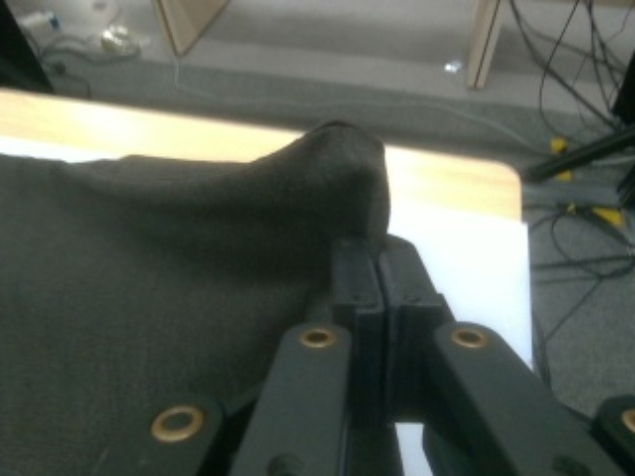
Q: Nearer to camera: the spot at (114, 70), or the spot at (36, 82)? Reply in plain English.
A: It looks like the spot at (36, 82) is nearer.
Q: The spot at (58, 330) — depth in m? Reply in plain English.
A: Roughly 0.18 m from the viewpoint.
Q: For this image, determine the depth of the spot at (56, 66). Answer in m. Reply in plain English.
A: About 1.80 m from the camera.
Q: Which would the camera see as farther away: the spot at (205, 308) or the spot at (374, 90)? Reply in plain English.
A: The spot at (374, 90) sits farther back.
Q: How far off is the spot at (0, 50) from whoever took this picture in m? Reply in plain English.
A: 1.27 m, roughly.
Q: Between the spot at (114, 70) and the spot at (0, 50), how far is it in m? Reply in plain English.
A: Looks like 0.54 m.
